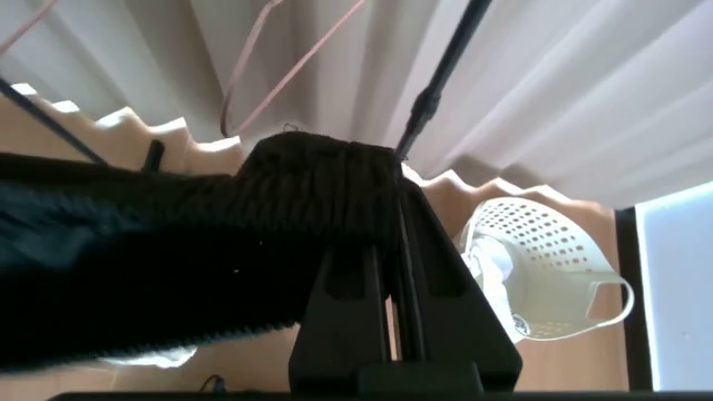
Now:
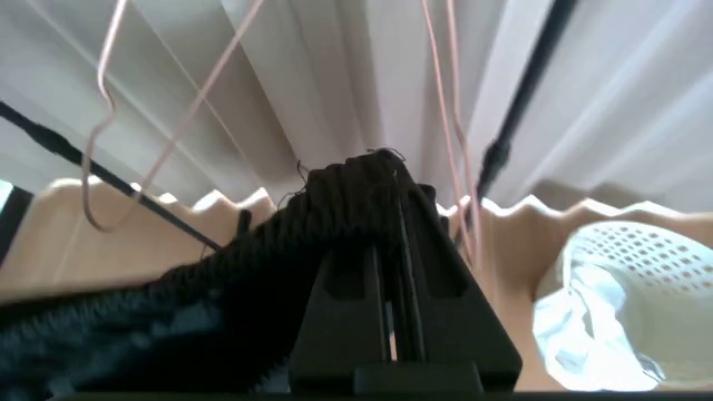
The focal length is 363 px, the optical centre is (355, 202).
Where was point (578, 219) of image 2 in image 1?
[487, 195]
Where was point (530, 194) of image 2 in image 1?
[450, 168]
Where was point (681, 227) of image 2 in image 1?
[566, 211]
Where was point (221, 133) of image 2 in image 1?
[137, 43]
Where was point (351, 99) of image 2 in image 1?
[291, 33]
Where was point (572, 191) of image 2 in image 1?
[486, 168]
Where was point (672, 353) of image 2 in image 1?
[539, 315]
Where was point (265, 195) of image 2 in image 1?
[184, 126]
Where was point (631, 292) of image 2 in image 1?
[517, 263]
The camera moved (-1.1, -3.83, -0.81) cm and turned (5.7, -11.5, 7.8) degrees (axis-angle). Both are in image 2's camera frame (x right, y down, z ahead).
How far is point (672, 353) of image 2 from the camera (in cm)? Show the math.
Match in image 1: (539, 315)
Lens distortion: small
Without the rotation = (539, 315) rotated by (-5.7, 11.5, -7.8) degrees = (672, 339)
Shift in y = 339 − 353 = -14 px
Pixels from centre = 339 − 202 = 137 px
Depth = (focal length × move down − pixels from centre × move ahead) ÷ shift = (363 × (-3.83) − 137 × (-0.81)) ÷ (-14) = (-1390.29 − (-110.97)) ÷ (-14) = -1279.32 ÷ (-14) = 91.4 cm
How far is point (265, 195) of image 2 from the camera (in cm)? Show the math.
Match in image 1: (184, 126)
Lens distortion: small
Without the rotation = (184, 126) rotated by (-5.7, 11.5, -7.8) degrees = (262, 184)
Shift in y = 184 − 195 = -11 px
Pixels from centre = 184 − 202 = -18 px
Depth = (focal length × move down − pixels from centre × move ahead) ÷ shift = (363 × (-3.83) − (-18) × (-0.81)) ÷ (-11) = (-1390.29 − 14.58) ÷ (-11) = -1404.87 ÷ (-11) = 127.7 cm
